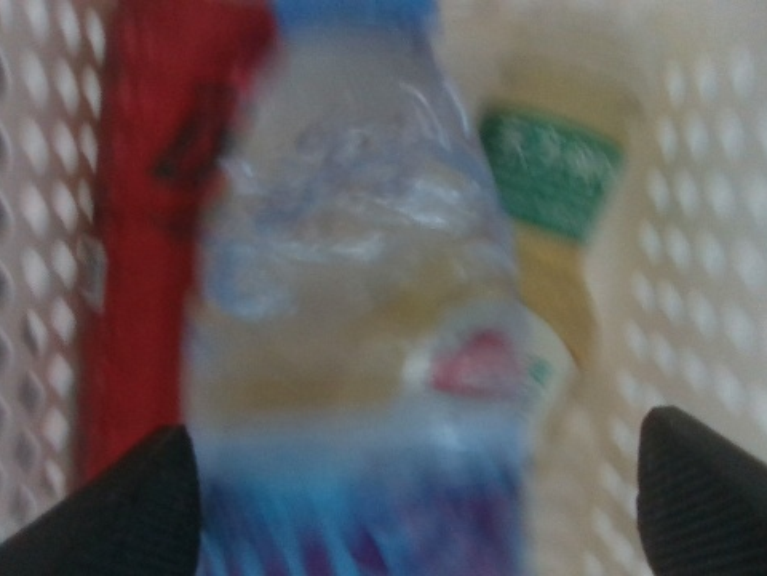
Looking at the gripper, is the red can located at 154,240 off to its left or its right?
left
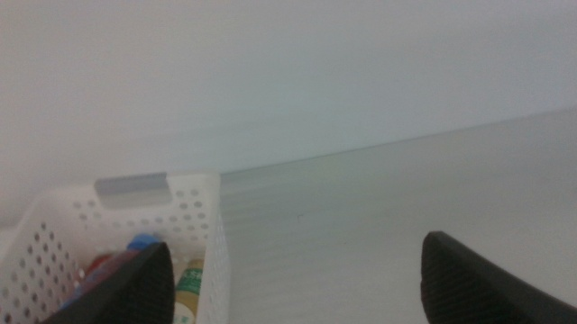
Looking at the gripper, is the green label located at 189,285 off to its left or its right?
left
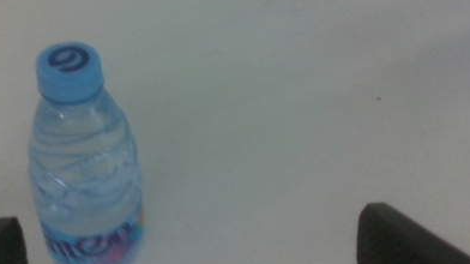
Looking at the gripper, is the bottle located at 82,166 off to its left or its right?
left
